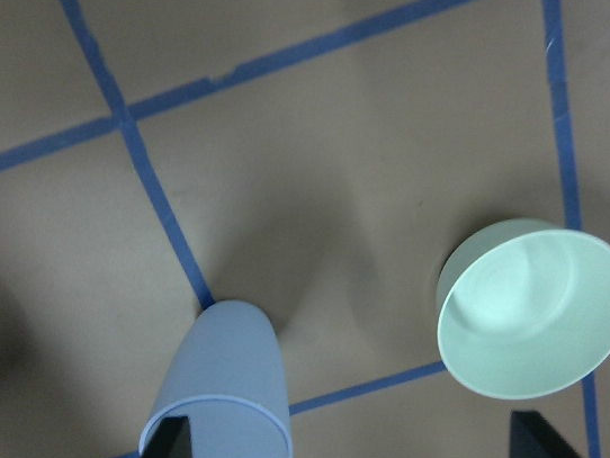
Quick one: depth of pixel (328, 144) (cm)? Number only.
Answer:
31.2
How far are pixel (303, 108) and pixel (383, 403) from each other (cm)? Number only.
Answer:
22.8
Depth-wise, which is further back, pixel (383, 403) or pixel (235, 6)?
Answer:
pixel (383, 403)
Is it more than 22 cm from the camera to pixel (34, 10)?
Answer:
Yes.
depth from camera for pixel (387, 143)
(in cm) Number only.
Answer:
31.3
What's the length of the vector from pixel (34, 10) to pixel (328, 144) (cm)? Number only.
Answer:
17.3
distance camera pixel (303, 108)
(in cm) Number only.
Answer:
30.3
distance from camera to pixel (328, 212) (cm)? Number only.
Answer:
32.9
